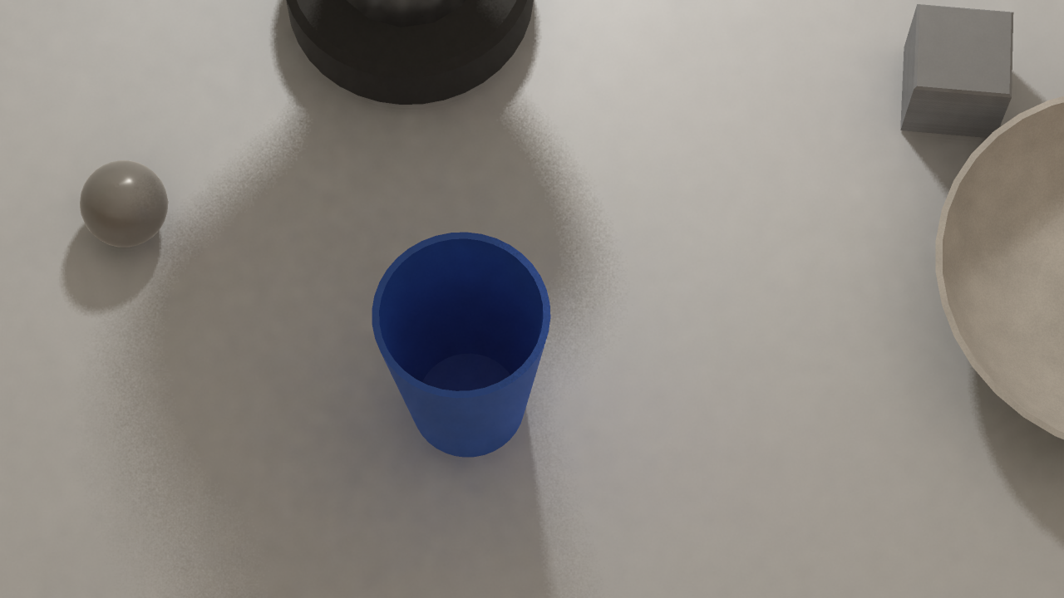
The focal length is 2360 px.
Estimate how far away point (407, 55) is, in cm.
108.9
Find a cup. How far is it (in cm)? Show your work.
Location: (462, 338)
Edges: (371, 316), (538, 365)
Size in the image = sqrt((538 - 371)^2 + (365 - 316)^2) = 174 px
True size: about 7.1 cm
Distance from the camera = focal length * true size / size in the image = 2360 * 7.1 / 174 = 96.3 cm
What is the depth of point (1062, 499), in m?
1.044
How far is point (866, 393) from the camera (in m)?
1.063
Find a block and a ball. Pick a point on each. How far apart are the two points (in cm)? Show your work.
Block: at (957, 71), depth: about 107.4 cm
Ball: at (124, 203), depth: about 105.7 cm
Difference across the image: about 38.2 cm
Depth difference = 107.4 - 105.7 = 1.7 cm
Total distance = sqrt(difference across the image^2 + depth difference^2) = sqrt(38.2^2 + 1.7^2) = 38.2 cm
